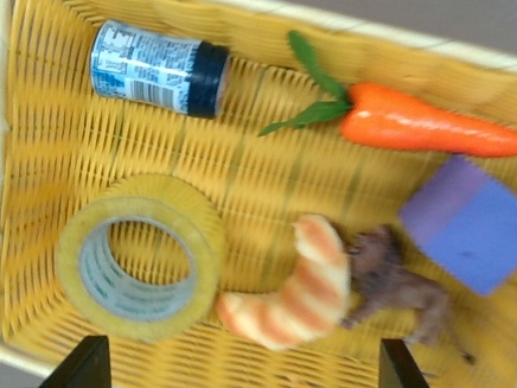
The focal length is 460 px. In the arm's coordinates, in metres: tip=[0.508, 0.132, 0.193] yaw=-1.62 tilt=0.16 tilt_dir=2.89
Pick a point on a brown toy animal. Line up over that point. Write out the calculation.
Brown toy animal: pixel (400, 281)
Spot straight below the gripper: (270, 192)
Gap right in the picture ≈ 0.096 m
Gap up in the picture ≈ -0.060 m
Picture right, in the arm's axes = (cos(yaw), sin(yaw)) = (cos(-1.62), sin(-1.62)) = (-0.049, -0.999)
Picture up, in the arm's axes = (-sin(yaw), cos(yaw)) = (0.999, -0.049)
Move = gap right * picture right + gap up * picture up = 0.096 * (-0.049, -0.999) + (-0.060) * (0.999, -0.049) = (-0.065, -0.093) m
Target = tip + move = (0.508, 0.132) + (-0.065, -0.093) = (0.443, 0.039) m
Distance to move = sqrt((-0.065)^2 + (-0.093)^2) = 0.113 m
Lined up to begin with (within 0.02 m)? 0.113 >= 0.02, so no
